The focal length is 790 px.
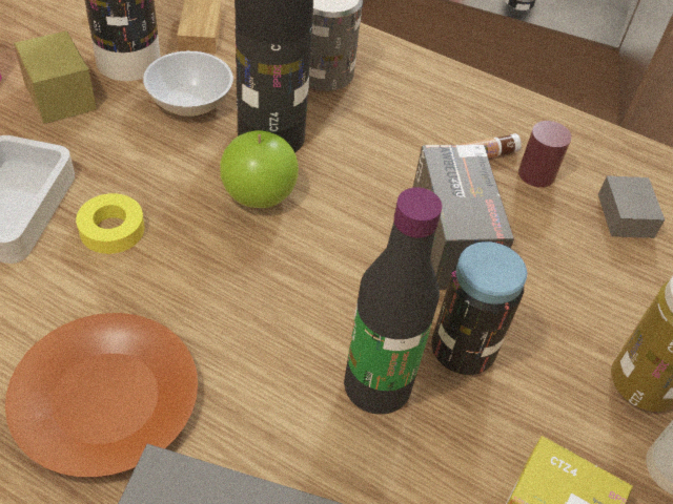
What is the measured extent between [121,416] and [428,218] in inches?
12.49

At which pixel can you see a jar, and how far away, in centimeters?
(478, 307), 63.2 centimeters

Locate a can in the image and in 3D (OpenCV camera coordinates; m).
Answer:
[333, 43], at (-0.003, -0.235, 0.896)

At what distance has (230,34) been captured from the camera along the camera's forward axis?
101.2 centimetres

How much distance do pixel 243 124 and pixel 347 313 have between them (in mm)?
247

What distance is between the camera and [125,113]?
899 millimetres

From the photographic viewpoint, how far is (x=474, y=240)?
718mm

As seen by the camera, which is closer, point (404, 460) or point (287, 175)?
point (404, 460)

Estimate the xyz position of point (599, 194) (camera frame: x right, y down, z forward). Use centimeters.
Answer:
(28.8, -6.3, 87.0)

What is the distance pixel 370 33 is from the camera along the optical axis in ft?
3.40

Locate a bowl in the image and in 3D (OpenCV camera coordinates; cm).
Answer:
(188, 82), at (-17.4, -20.0, 93.4)

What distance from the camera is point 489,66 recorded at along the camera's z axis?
2073 mm

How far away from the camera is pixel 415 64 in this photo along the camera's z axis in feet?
3.29

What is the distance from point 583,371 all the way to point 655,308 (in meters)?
0.11

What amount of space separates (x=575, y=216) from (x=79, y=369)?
1.721 ft

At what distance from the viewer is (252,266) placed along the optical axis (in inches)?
30.42

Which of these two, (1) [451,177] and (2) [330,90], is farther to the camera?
(2) [330,90]

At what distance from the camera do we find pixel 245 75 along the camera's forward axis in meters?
0.80

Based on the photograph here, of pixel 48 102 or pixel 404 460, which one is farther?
pixel 48 102

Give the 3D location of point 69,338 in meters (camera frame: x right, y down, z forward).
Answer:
(-0.231, 0.075, 0.688)
